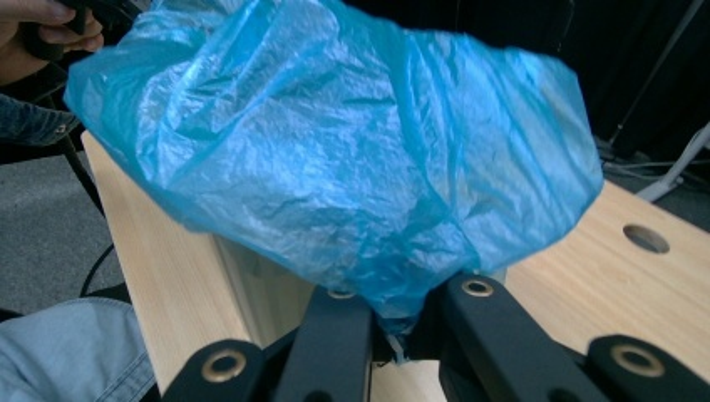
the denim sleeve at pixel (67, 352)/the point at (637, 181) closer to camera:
the denim sleeve at pixel (67, 352)
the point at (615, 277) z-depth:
0.382 meters
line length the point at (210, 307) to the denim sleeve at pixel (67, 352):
0.159 meters
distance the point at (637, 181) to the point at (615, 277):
1.772 meters
